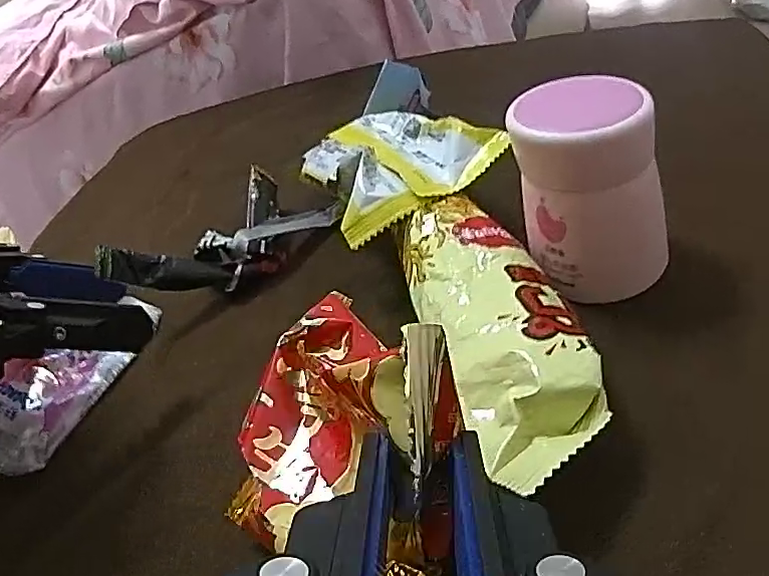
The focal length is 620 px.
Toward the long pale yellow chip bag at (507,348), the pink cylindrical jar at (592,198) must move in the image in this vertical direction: down.
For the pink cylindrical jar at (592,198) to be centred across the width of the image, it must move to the left.
